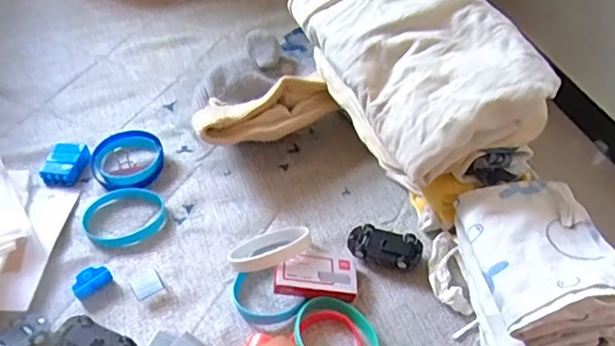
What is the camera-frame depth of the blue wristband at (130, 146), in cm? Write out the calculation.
Edges: (90, 160), (164, 160)
Physical size across the view ≈ 7.4 cm
Apparent size = 164 − 90 = 74 px
Focal length ≈ 540 px
Depth = focal length × physical size / apparent size = 540 × 7.4 / 74 = 54.0 cm
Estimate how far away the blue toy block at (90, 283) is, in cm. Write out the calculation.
Edges: (73, 292), (109, 269)
Physical size across the view ≈ 3.6 cm
Apparent size = √((109 − 73)² + (292 − 269)²) = 43 px
Depth = focal length × physical size / apparent size = 540 × 3.6 / 43 = 45.2 cm
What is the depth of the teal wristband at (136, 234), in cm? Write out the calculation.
Edges: (81, 219), (167, 219)
Physical size across the view ≈ 7.9 cm
Apparent size = 167 − 81 = 86 px
Depth = focal length × physical size / apparent size = 540 × 7.9 / 86 = 49.6 cm
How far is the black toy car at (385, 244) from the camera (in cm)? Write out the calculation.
Edges: (347, 238), (422, 255)
Physical size across the view ≈ 6.8 cm
Apparent size = √((422 − 347)² + (255 − 238)²) = 77 px
Depth = focal length × physical size / apparent size = 540 × 6.8 / 77 = 47.7 cm
